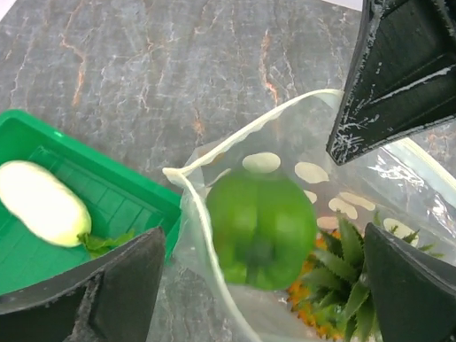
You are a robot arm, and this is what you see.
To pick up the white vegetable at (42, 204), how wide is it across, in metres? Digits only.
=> 0.060
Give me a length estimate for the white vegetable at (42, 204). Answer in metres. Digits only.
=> 0.118
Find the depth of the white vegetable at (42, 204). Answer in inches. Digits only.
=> 14.0
